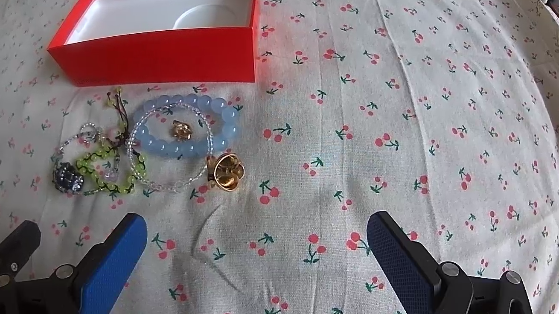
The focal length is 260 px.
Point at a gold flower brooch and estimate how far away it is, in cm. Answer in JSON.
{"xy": [226, 172], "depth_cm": 16.9}
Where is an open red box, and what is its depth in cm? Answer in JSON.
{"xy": [163, 52], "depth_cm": 17.2}
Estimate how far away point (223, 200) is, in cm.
16.2
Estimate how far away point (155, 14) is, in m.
0.197
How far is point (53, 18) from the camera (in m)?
0.258
